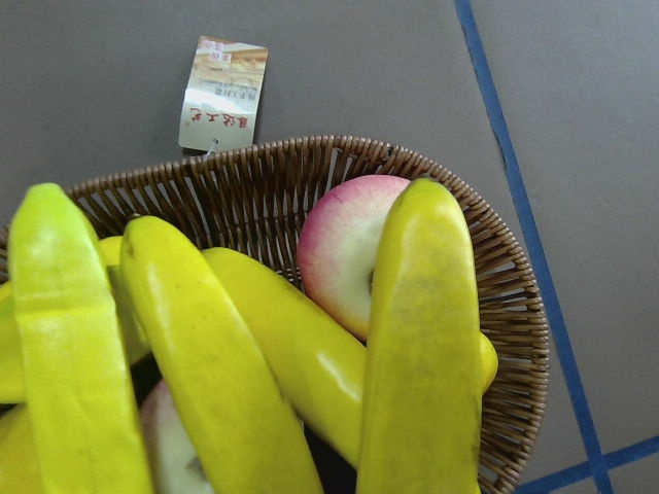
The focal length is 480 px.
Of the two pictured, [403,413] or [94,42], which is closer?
[403,413]

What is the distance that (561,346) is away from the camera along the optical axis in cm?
29.8

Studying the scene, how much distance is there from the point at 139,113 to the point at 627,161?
12.19 inches

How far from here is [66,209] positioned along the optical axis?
18.8 centimetres

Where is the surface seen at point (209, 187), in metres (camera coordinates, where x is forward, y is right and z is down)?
(0.249, -0.063, -0.030)

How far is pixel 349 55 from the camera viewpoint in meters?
0.297

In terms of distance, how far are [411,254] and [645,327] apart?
0.226 m

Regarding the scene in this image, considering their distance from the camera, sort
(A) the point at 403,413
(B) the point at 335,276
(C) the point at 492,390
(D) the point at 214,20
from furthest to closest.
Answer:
(D) the point at 214,20 > (C) the point at 492,390 > (B) the point at 335,276 > (A) the point at 403,413

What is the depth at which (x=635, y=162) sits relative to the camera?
31.2 cm

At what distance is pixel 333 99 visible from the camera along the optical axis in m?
0.294

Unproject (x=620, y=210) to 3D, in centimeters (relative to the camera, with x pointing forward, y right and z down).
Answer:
(30.8, 18.8, -2.3)

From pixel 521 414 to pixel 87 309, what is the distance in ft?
0.704

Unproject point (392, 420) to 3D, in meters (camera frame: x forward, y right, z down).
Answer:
(0.156, 0.020, 0.057)

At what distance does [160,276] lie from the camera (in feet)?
0.594

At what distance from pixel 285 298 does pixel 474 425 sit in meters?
0.093

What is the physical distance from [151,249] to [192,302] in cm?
2.7

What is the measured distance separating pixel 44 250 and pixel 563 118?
0.302 meters

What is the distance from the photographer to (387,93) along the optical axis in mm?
298

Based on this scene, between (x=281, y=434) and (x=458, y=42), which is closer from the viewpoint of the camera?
(x=281, y=434)

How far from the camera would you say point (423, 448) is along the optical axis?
0.504 ft

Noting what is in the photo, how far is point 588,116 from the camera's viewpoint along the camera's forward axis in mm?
311

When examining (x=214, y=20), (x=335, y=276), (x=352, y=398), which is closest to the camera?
(x=352, y=398)

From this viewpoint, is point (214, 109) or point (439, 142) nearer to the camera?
point (214, 109)
